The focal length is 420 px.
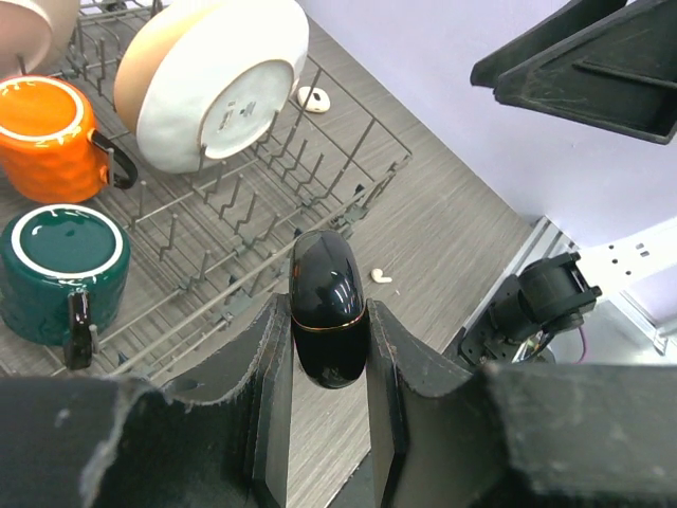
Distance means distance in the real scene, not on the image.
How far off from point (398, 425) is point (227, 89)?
14.36 inches

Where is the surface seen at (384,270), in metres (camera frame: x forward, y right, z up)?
(0.574, 0.062, -0.020)

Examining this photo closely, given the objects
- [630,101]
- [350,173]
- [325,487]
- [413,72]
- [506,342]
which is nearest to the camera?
[630,101]

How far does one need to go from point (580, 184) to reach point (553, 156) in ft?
0.226

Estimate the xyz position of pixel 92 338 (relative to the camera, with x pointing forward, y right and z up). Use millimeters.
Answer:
(294, -176, -58)

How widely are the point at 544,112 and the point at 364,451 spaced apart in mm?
368

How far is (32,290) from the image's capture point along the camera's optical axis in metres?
0.283

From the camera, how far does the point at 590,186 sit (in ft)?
2.354

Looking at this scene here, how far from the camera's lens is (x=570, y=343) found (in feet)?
2.124

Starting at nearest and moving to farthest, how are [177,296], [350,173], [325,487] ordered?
1. [325,487]
2. [177,296]
3. [350,173]

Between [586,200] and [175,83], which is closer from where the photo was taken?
[175,83]

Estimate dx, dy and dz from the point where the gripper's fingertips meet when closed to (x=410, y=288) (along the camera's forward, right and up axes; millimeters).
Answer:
(427, 102, -26)

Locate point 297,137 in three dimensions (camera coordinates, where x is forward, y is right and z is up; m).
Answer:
(0.643, -0.065, 0.184)

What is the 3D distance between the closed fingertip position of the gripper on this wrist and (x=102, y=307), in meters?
0.253

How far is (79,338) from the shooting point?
288mm

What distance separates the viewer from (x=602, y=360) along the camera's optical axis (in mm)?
663

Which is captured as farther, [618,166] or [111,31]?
[618,166]

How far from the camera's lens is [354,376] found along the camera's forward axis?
134 mm

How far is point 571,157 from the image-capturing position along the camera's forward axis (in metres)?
0.711

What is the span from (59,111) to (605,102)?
40.6 centimetres

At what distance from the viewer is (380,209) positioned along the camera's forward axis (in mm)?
635

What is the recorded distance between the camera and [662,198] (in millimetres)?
665

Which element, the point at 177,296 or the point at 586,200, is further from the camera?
the point at 586,200

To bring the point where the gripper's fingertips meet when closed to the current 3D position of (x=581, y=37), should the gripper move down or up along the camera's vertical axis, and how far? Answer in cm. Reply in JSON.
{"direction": "up", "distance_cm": 11.4}

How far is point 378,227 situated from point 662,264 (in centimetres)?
34.3

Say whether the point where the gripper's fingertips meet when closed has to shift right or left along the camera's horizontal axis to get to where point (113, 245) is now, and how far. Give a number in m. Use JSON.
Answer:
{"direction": "left", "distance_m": 0.171}

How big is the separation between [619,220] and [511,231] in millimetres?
184
